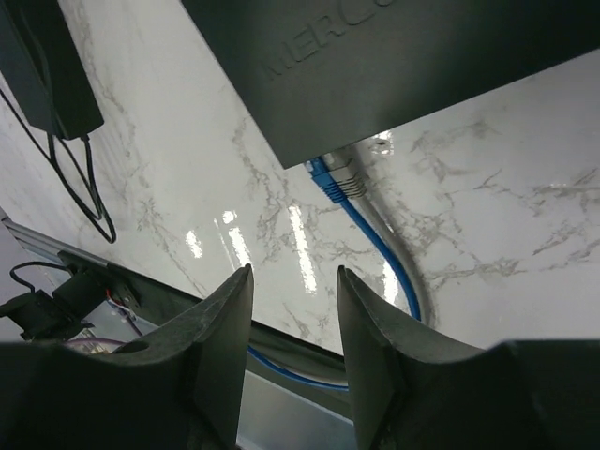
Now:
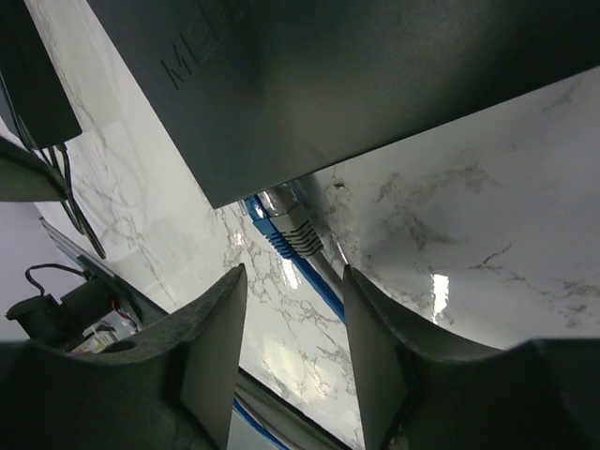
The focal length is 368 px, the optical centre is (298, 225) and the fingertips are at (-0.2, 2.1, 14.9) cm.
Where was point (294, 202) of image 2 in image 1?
[349, 158]
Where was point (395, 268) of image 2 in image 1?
[420, 199]
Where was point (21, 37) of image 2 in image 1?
[57, 38]
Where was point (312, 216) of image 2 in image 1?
[358, 168]
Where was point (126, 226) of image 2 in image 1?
[140, 208]
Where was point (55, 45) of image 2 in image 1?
[91, 43]
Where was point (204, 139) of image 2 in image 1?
[289, 116]
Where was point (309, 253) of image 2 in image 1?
[359, 195]
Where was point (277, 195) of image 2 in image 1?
[338, 154]
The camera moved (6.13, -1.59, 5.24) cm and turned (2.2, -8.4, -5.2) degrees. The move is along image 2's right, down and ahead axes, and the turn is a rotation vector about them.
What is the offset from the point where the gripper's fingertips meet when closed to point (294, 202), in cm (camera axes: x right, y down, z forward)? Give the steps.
Same point in image 1: (349, 158)
Lens distortion: small
Corrected for the turn = (349, 158) rotated by (-2.2, 8.4, 5.2) degrees = (410, 178)
Shift in x = 410 - 294 = 116 px
Pixels from centre = 410 - 298 = 112 px
Depth = (focal length * move right - pixels from centre * move ahead) / shift = (368 * 6.13 - 112 * 5.24) / 116 = (2255.84 - 586.88) / 116 = 1668.96 / 116 = 14.4 cm
Right of the camera = (x - centre x) * depth / focal length = (294 - 298) * 14.4 / 368 = -0.2 cm
Down from the camera = (y - centre y) * depth / focal length = (202 - 225) * 14.4 / 368 = -0.9 cm
Offset = (right, down, depth) - fingertips = (-0.2, -0.9, 14.4) - (-0.2, 2.1, 14.9) = (0.0, -3.0, -0.5) cm
Is that point where the fingertips would close? no
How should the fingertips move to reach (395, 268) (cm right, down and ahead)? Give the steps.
Same point in image 1: (420, 199)
Lens distortion: small
Corrected for the turn = (420, 199) rotated by (-2.2, 8.4, 5.2) degrees = (484, 226)
Shift in x = 484 - 395 = 89 px
Pixels from centre = 484 - 298 = 186 px
Depth = (focal length * move right - pixels from centre * move ahead) / shift = (368 * 6.13 - 186 * 5.24) / 89 = (2255.84 - 974.64) / 89 = 1281.2 / 89 = 14.4 cm
Right of the camera = (x - centre x) * depth / focal length = (395 - 298) * 14.4 / 368 = 3.8 cm
Down from the camera = (y - centre y) * depth / focal length = (268 - 225) * 14.4 / 368 = 1.7 cm
Offset = (right, down, depth) - fingertips = (3.8, 1.7, 14.4) - (-0.2, 2.1, 14.9) = (4.0, -0.4, -0.5) cm
Is that point where the fingertips would close? maybe
